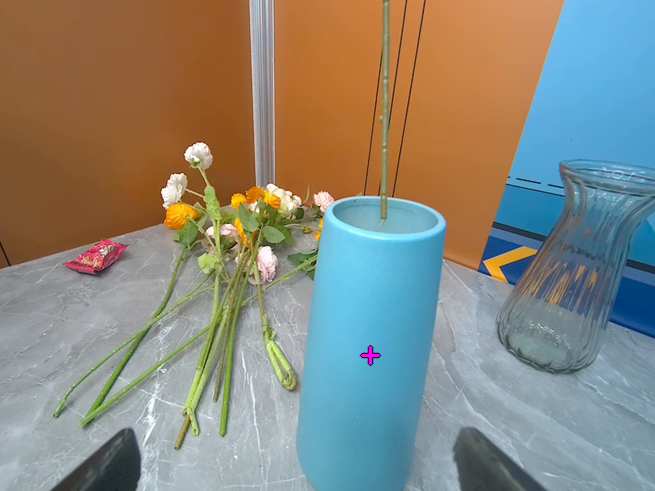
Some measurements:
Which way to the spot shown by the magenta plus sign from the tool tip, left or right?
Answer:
right
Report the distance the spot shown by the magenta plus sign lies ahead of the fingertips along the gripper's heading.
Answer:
83 millimetres
